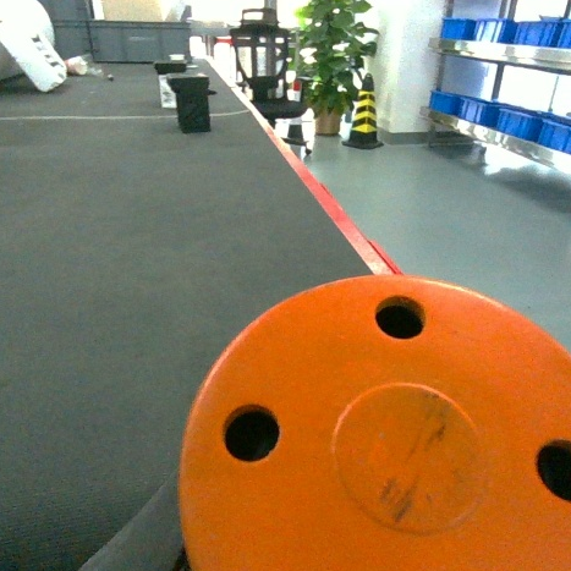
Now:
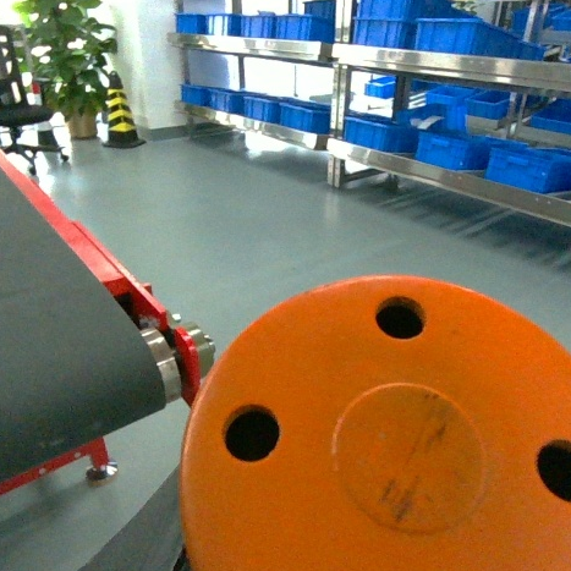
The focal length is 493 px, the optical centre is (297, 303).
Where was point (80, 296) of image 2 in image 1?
hidden
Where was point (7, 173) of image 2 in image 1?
[299, 174]
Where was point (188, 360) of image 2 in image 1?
hidden
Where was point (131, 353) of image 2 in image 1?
hidden
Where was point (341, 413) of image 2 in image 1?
moved
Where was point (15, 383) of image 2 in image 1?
hidden
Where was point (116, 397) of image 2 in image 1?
hidden
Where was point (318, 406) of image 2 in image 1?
moved
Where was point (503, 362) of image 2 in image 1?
moved
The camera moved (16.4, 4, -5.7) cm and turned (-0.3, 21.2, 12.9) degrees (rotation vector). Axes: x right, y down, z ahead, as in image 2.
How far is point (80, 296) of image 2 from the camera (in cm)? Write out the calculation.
In image 1: hidden, so can't triangulate
Estimated depth ≈ 56.7 cm
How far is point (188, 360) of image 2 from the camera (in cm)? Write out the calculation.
In image 1: hidden, so can't triangulate
Estimated depth ≈ 50.3 cm
